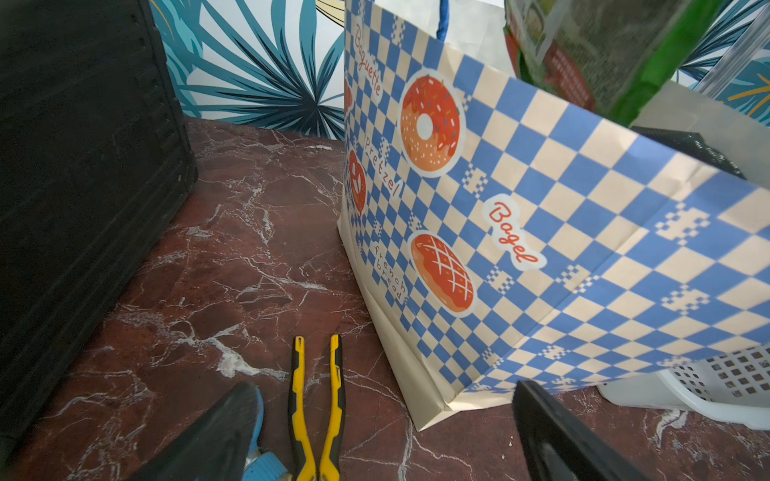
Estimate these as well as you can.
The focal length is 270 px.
| fingertip proximity the yellow pliers at (303, 441) or the black case at (97, 162) | The yellow pliers. |
